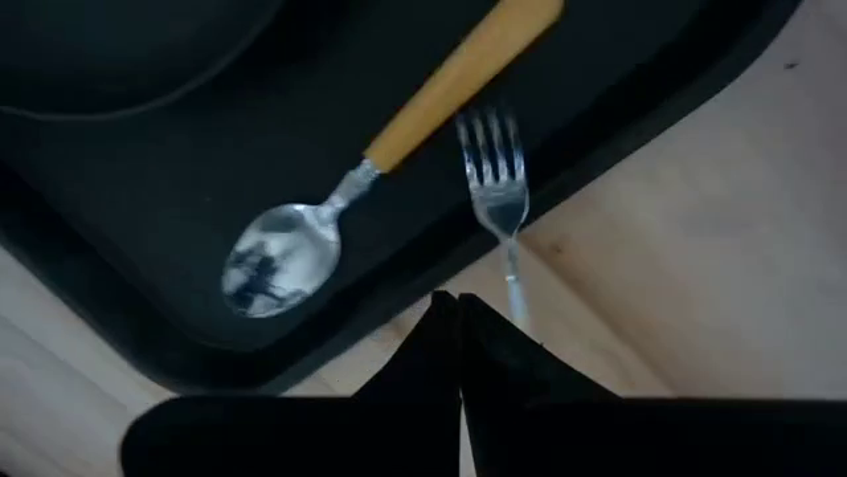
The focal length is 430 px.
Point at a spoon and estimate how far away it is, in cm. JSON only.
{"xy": [271, 259], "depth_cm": 20.2}
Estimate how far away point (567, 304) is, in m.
0.205
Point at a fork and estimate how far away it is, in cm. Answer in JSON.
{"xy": [492, 151], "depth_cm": 18.0}
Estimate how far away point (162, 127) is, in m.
0.191
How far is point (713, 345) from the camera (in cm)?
20.4
